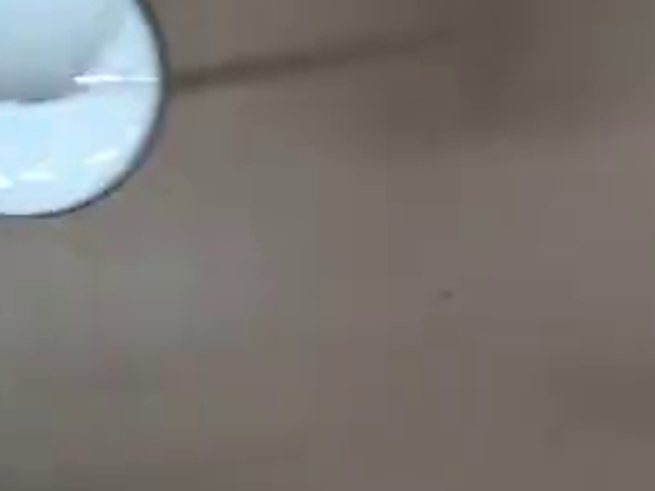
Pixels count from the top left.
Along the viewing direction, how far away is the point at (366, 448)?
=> 45.5 centimetres.
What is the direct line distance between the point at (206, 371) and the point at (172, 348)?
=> 2.1 centimetres.
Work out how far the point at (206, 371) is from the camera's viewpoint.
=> 47.0 centimetres.
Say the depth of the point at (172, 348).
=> 47.3 centimetres.
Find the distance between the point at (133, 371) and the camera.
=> 47.7 centimetres.
